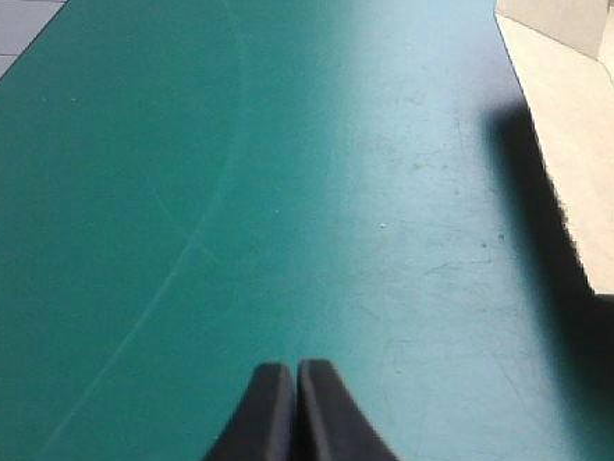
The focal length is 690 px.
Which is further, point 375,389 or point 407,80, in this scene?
point 407,80

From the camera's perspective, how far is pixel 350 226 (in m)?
0.404

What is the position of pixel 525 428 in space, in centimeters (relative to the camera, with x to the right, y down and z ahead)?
(9.6, 8.7, 30.6)

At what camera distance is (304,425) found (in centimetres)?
9.6

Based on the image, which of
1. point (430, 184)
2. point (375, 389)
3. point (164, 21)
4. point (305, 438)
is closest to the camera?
point (305, 438)

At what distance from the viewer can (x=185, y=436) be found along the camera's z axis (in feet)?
0.978

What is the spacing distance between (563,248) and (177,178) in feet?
0.767

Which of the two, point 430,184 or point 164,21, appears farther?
point 164,21

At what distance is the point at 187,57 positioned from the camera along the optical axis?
1.820 feet

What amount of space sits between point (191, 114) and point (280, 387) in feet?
1.343

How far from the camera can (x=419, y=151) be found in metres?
0.463

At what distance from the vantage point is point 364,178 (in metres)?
0.439

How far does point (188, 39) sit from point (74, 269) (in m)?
0.276

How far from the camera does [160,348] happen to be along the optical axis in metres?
0.333

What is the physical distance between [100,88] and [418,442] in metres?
0.356

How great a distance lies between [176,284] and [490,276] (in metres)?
0.169

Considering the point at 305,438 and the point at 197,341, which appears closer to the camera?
the point at 305,438

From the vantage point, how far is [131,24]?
0.596m

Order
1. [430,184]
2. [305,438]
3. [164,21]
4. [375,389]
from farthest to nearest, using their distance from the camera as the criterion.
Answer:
[164,21], [430,184], [375,389], [305,438]

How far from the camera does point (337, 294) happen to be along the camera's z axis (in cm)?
36.3

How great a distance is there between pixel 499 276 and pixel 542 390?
2.90 inches

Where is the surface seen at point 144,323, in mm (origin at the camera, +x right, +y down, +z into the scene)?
(-82, 47, 345)

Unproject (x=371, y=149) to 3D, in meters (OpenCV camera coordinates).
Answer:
(0.043, -0.054, 0.463)
